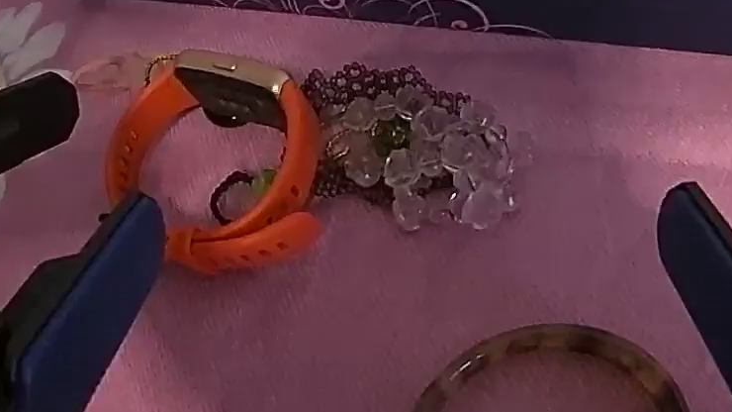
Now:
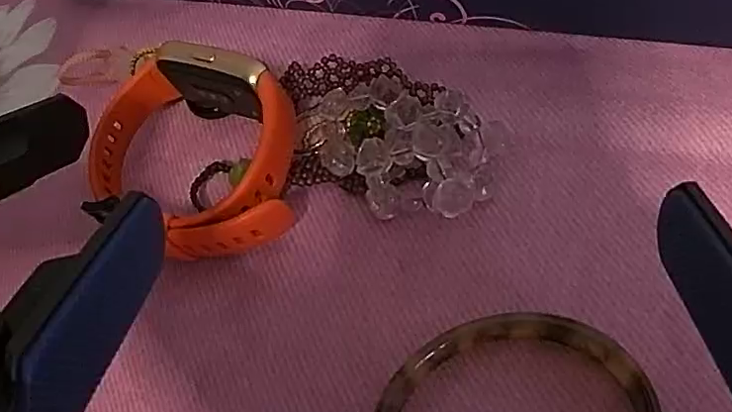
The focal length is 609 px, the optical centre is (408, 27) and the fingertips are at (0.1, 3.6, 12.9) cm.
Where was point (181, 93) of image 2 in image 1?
[199, 101]
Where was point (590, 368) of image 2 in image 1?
[620, 379]
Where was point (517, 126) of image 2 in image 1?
[543, 136]
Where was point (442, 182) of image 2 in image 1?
[472, 194]
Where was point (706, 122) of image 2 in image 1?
[728, 133]
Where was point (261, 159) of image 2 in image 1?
[286, 171]
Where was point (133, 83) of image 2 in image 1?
[149, 91]
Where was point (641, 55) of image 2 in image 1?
[663, 66]
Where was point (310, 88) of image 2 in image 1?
[332, 97]
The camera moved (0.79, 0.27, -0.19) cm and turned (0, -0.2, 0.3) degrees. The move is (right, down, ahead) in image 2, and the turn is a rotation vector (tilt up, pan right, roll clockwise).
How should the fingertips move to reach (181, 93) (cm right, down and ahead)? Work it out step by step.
Same point in image 1: (199, 101)
Lens distortion: too large to triangulate
Depth by eye ~ 18.9 cm
Right of the camera ~ -7.4 cm
Down from the camera ~ 2.2 cm
Offset = (right, down, depth) - fingertips = (-7.4, 2.2, 18.9) - (0.1, 3.6, 12.9) = (-7.5, -1.4, 6.0) cm
Is that point where the fingertips would close? no
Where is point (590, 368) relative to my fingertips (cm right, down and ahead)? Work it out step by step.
Same point in image 1: (620, 379)
Lens distortion: too large to triangulate
Depth by eye ~ 11.7 cm
Right of the camera ~ 4.1 cm
Down from the camera ~ 7.7 cm
Offset = (right, down, depth) - fingertips = (4.1, 7.7, 11.7) - (0.1, 3.6, 12.9) = (4.0, 4.1, -1.2) cm
Is that point where the fingertips would close? no
